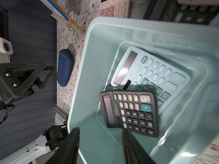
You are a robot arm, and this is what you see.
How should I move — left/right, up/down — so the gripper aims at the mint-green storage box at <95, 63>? 1.7 cm to the left and 2.1 cm up
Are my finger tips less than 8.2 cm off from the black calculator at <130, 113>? no
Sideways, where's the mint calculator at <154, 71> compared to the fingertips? 12.4 cm to the right
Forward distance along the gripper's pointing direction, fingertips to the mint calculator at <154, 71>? roughly 14.1 cm
